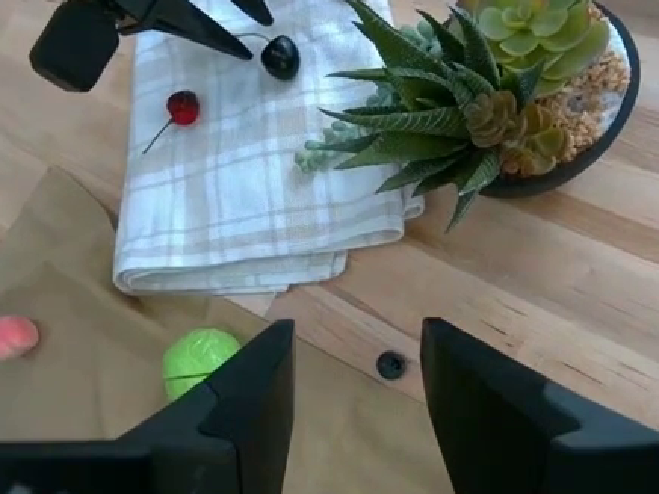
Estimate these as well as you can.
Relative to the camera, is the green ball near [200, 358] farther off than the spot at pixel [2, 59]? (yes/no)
No
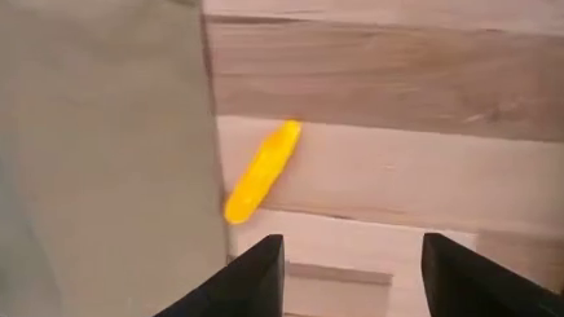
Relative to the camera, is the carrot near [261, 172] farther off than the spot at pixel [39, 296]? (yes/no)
No
